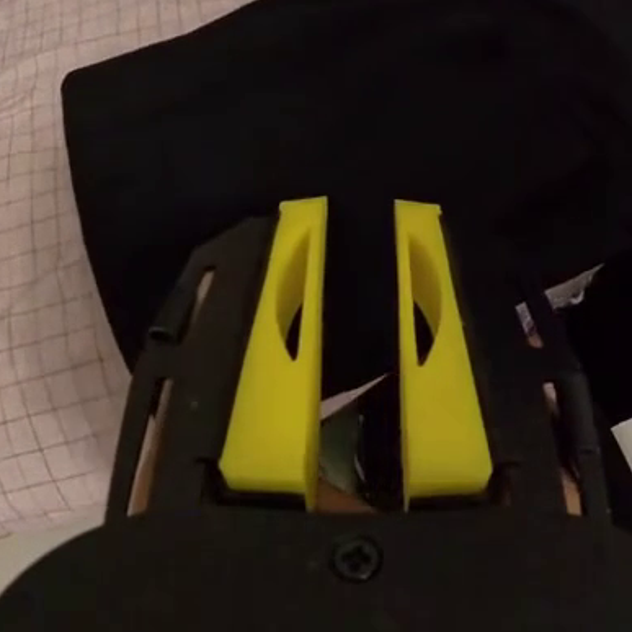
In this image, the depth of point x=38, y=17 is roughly 16.2 inches.
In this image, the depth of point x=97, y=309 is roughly 13.2 inches.
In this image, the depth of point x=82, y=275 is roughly 13.4 inches.
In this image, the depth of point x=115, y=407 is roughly 12.7 inches.
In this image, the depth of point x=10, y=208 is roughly 13.8 inches.
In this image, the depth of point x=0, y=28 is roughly 16.0 inches.
